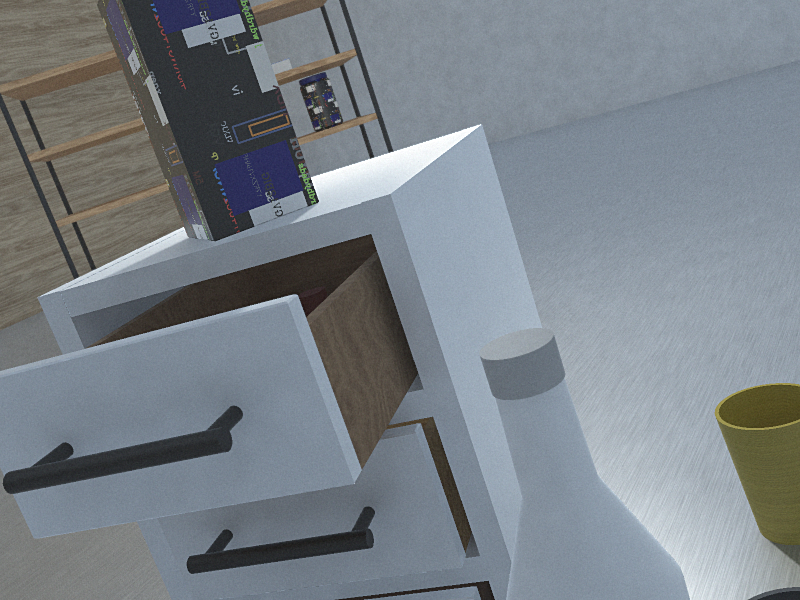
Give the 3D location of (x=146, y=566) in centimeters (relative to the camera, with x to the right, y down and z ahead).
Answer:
(-28.5, 30.0, 94.5)

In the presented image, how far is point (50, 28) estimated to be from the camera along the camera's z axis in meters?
3.858

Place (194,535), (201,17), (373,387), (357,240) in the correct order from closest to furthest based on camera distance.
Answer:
(373,387), (201,17), (194,535), (357,240)

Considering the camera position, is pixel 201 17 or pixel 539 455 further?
pixel 201 17

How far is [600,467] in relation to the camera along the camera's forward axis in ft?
2.728

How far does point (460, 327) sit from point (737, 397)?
27.5cm

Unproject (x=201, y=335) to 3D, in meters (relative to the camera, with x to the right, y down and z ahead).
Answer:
(-0.091, 0.016, 0.384)

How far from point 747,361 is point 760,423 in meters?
0.309

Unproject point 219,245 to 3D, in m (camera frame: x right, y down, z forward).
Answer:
(-0.105, -0.032, 0.487)

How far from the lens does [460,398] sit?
48.5cm

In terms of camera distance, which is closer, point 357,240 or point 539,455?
point 539,455

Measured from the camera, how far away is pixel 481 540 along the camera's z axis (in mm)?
505

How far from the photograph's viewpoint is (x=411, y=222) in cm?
47.5

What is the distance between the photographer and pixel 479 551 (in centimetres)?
50.8

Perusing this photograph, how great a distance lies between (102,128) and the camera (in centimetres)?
401.9

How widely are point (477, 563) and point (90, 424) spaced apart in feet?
0.797

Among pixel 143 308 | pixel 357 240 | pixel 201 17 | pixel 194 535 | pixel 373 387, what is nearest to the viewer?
pixel 373 387

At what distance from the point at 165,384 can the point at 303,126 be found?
4.685 m

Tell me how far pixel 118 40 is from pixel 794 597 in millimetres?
507

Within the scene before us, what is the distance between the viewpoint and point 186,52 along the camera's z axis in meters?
0.494

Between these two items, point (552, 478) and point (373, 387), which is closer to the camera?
point (552, 478)

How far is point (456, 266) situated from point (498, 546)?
6.91 inches

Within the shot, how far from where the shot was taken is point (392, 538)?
507 millimetres
